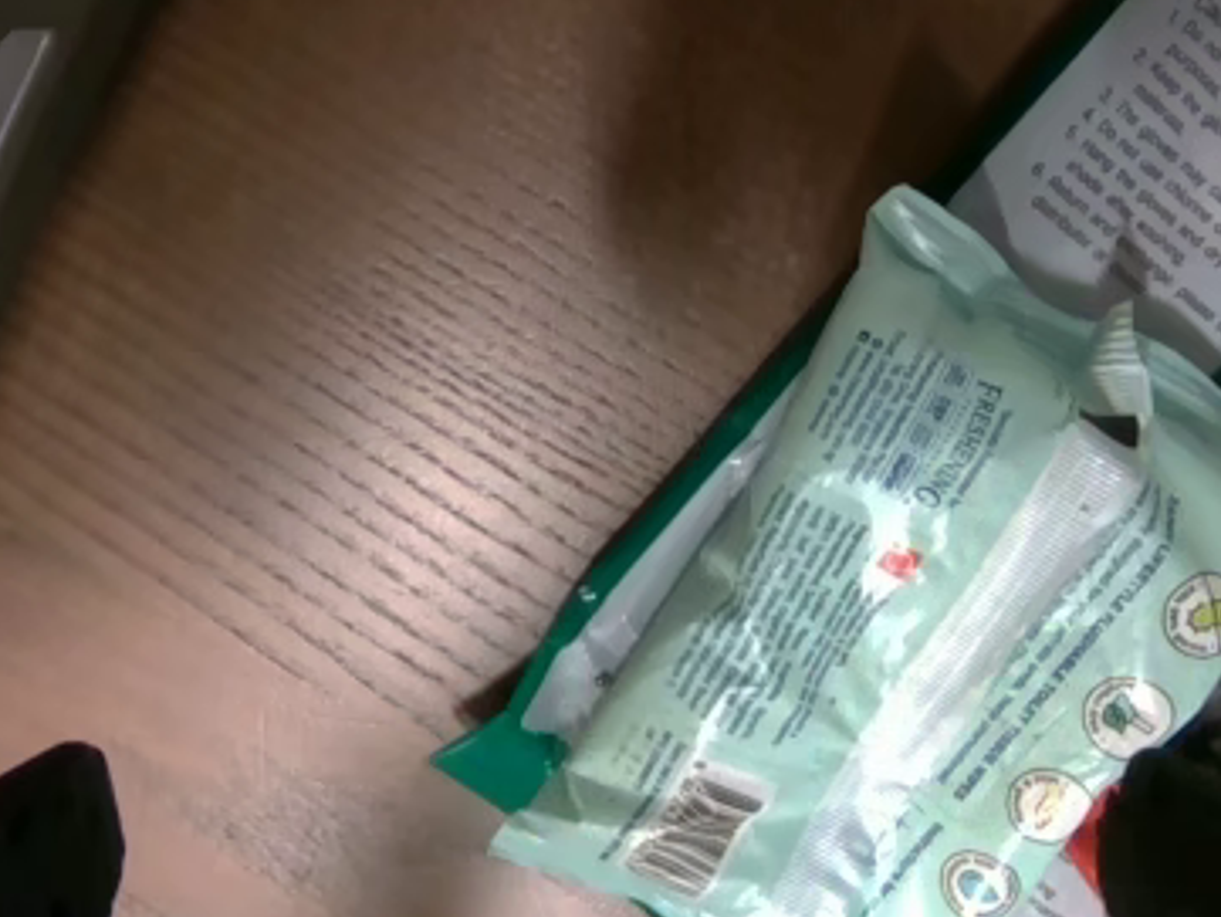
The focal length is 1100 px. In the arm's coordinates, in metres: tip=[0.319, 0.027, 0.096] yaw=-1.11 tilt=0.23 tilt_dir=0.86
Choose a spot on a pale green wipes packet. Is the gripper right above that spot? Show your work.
Pale green wipes packet: at (965, 624)
Where the gripper would land: (648, 462)
Offset right in the image ≈ 0.050 m
Offset up in the image ≈ -0.012 m
Image right, in the arm's axes = (cos(yaw), sin(yaw)) = (cos(-1.11), sin(-1.11)) = (0.445, -0.896)
Image up, in the arm's axes = (-sin(yaw), cos(yaw)) = (0.896, 0.445)
Move = offset right × image right + offset up × image up = 0.050 × (0.445, -0.896) + (-0.012) × (0.896, 0.445) = (0.011, -0.050) m
Target = tip + move = (0.319, 0.027) + (0.011, -0.050) = (0.330, -0.023) m
Length of the move = √(0.011² + (-0.050)²) = 0.051 m
Lined up (within 0.02 m)? 0.051 ≥ 0.02, so no
